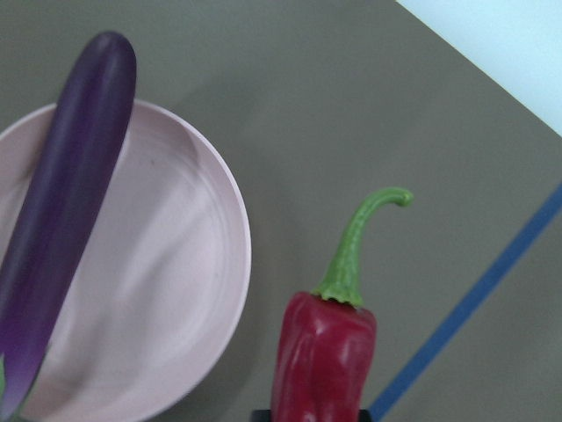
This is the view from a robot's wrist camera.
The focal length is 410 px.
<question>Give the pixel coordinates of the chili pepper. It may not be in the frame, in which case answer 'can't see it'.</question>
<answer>(323, 352)</answer>
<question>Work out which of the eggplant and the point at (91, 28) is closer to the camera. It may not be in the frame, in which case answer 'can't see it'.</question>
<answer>The eggplant.</answer>
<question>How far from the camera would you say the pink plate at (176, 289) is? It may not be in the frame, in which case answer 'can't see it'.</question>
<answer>Roughly 0.264 meters.</answer>
